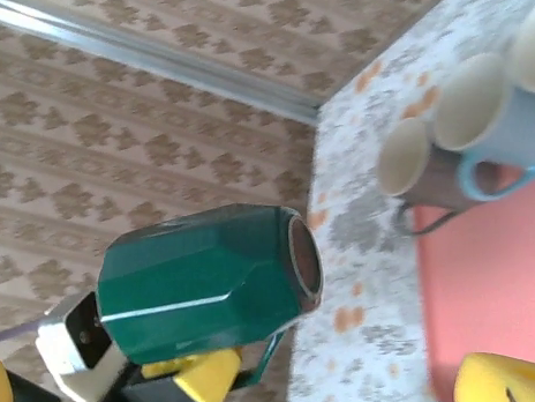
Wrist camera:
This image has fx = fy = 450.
- As a diptych made by cutting this image in two, which panel omits the blue mug at 506,140, left or right?
- left
- If the blue mug at 506,140 were pushed sideways toward the image's middle, would it go right or left?
- left
